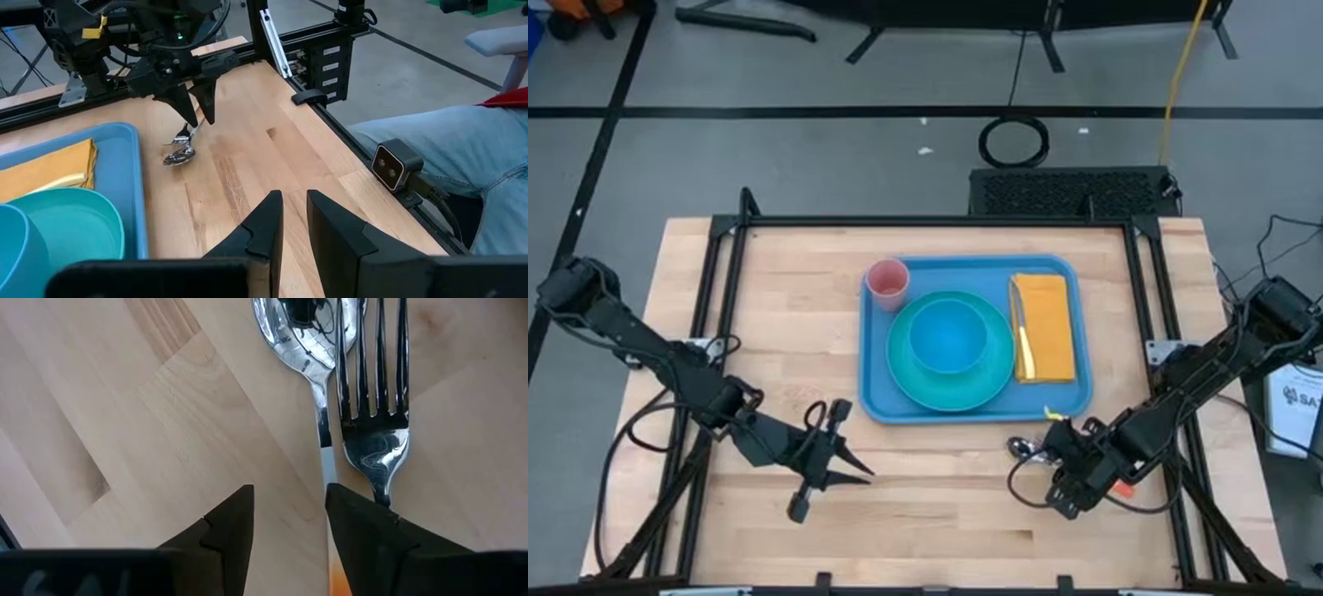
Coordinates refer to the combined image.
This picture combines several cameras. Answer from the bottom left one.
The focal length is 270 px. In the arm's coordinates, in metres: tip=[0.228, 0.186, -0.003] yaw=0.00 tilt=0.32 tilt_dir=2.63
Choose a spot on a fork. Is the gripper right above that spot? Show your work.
Fork: pixel (376, 423)
Spot straight below the gripper: (293, 489)
Offset right in the image: about 0.030 m
Offset up in the image: about 0.029 m
Image right, in the arm's axes = (cos(yaw), sin(yaw)) = (cos(0.00), sin(0.00)) = (1.000, 0.000)
Image up, in the arm's axes = (-sin(yaw), cos(yaw)) = (0.000, 1.000)
Move = offset right * image right + offset up * image up = 0.030 * (1.000, 0.000) + 0.029 * (0.000, 1.000) = (0.030, 0.029) m
Goal = tip + move = (0.228, 0.186) + (0.030, 0.029) = (0.258, 0.215) m
Distance to move = sqrt(0.030^2 + 0.029^2) = 0.042 m
Lined up (within 0.02 m)? 0.042 >= 0.02, so no
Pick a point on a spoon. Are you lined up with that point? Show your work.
Spoon: pixel (305, 339)
Spot straight below the gripper: (293, 489)
Offset right in the image: about 0.002 m
Offset up in the image: about 0.060 m
Image right, in the arm's axes = (cos(yaw), sin(yaw)) = (cos(0.00), sin(0.00)) = (1.000, 0.000)
Image up, in the arm's axes = (-sin(yaw), cos(yaw)) = (0.000, 1.000)
Move = offset right * image right + offset up * image up = 0.002 * (1.000, 0.000) + 0.060 * (0.000, 1.000) = (0.002, 0.060) m
Goal = tip + move = (0.228, 0.186) + (0.002, 0.060) = (0.230, 0.246) m
Distance to move = sqrt(0.002^2 + 0.060^2) = 0.060 m
Lined up (within 0.02 m)? 0.060 >= 0.02, so no
